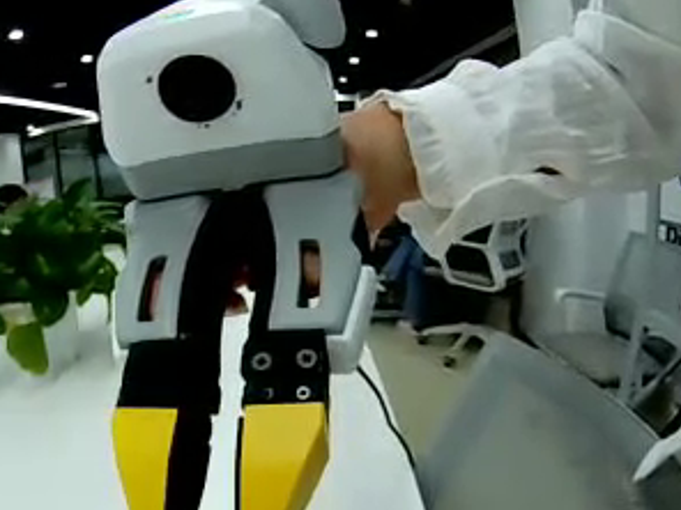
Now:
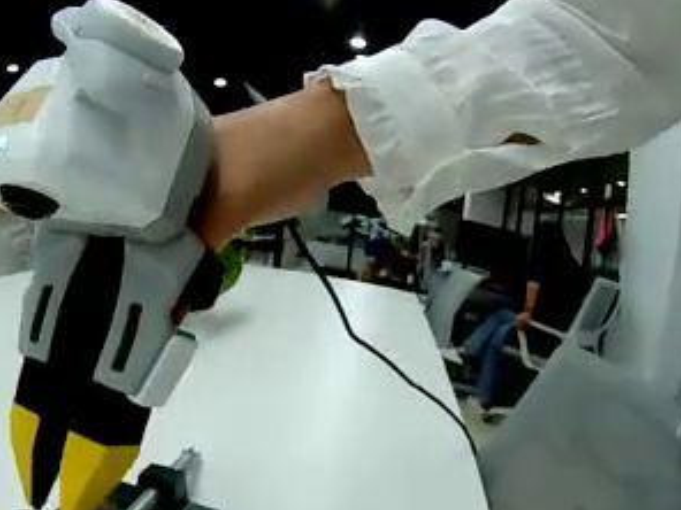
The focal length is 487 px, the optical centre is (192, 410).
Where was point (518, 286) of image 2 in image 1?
hidden
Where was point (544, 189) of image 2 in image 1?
hidden
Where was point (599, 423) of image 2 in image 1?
[551, 442]
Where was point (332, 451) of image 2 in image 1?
hidden
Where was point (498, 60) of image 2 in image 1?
moved
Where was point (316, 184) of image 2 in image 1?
moved
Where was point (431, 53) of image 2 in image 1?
moved
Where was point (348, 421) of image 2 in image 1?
hidden
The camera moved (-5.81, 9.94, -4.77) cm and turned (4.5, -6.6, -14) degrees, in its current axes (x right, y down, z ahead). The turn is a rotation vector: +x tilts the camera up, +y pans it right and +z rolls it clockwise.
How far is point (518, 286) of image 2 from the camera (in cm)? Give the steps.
Same point in image 1: hidden, so can't triangulate
Depth by eye ≈ 221.4 cm
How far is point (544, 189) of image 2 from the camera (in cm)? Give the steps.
Same point in image 1: hidden, so can't triangulate
Depth by eye ≈ 402.1 cm
